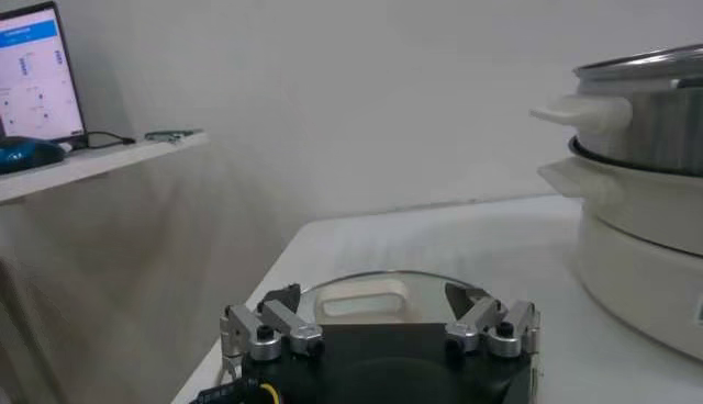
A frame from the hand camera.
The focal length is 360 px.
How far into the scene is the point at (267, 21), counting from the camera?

about 24.8 inches

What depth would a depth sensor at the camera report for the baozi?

not in frame

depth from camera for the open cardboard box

not found

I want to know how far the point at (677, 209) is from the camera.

about 9.5 inches

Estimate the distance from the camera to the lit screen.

about 26.0 inches

